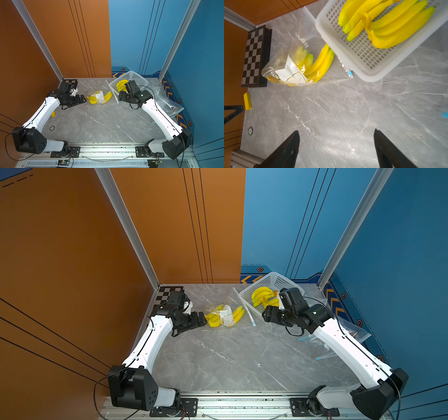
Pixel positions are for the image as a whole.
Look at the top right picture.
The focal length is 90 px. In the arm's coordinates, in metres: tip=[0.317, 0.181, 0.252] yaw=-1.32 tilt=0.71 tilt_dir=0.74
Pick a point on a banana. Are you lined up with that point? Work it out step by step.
Banana: at (322, 62)
Going straight down, the gripper lands at: (364, 109)
Error right in the image ≈ -0.143 m
Error up in the image ≈ 0.155 m
Image right, in the arm's axes = (cos(yaw), sin(yaw)) = (cos(-1.32), sin(-1.32)) = (0.248, -0.969)
Image up, in the arm's axes = (-sin(yaw), cos(yaw)) = (0.969, 0.248)
Move = error right × image right + error up × image up = -0.143 × (0.248, -0.969) + 0.155 × (0.969, 0.248) = (0.115, 0.177) m
Goal = tip + move = (0.317, 0.181) + (0.115, 0.177) = (0.432, 0.358) m
Distance to move = √(0.115² + 0.177²) = 0.211 m
Lined up (within 0.02 m)? 0.211 ≥ 0.02, so no
